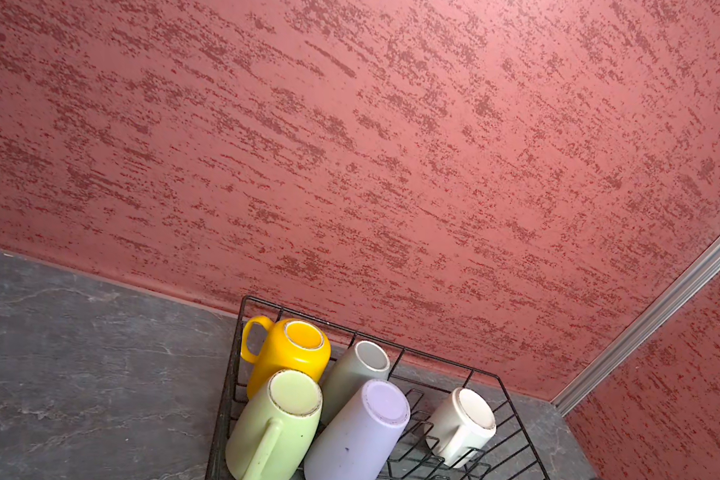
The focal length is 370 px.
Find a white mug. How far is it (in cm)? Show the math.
Pixel: (462, 420)
Opposite edges: (436, 454), (485, 401)
Apparent size = sqrt((485 - 436)^2 + (454 - 401)^2) = 72 px
Real size: about 11.2 cm
Depth = focal length * real size / apparent size = 370 * 11.2 / 72 = 57.6 cm
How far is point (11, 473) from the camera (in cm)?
31.9
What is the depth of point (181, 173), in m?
0.478
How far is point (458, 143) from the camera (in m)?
0.526
